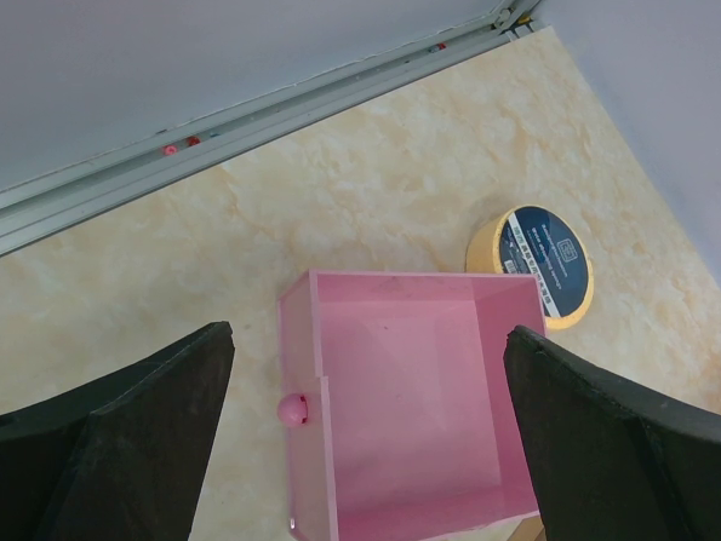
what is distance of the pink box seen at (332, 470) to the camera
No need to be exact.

~23 centimetres.

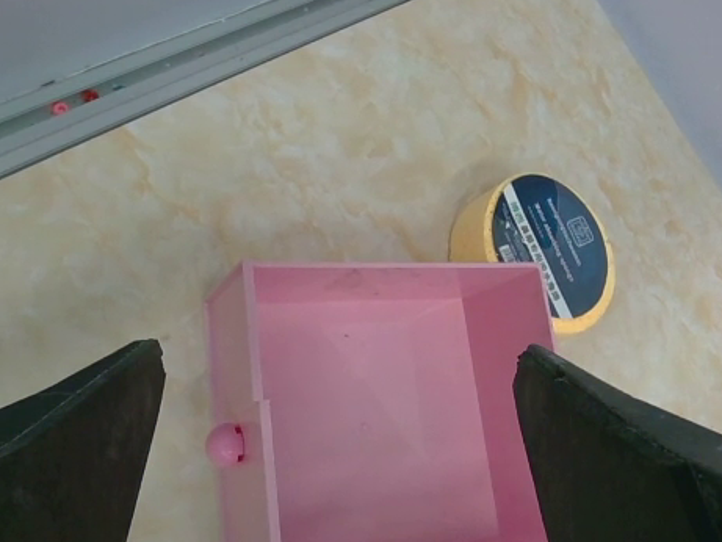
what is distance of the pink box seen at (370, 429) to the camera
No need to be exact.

~33 centimetres.

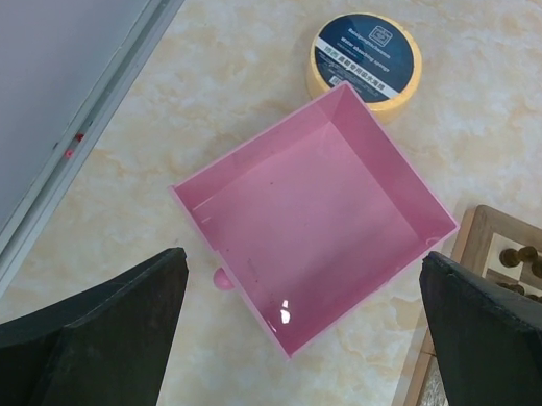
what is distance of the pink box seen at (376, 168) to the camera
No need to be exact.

~36 centimetres.

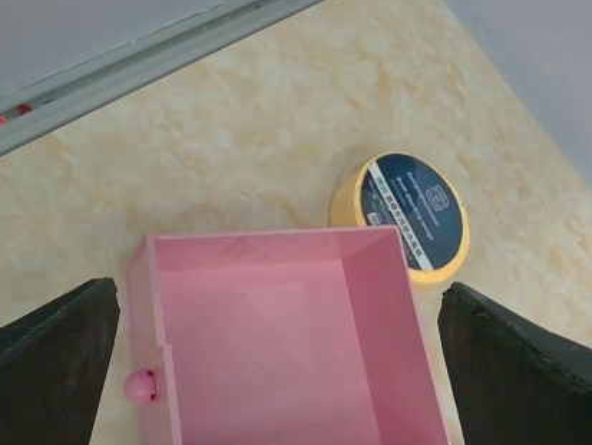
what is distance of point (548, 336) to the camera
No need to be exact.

~11 centimetres.

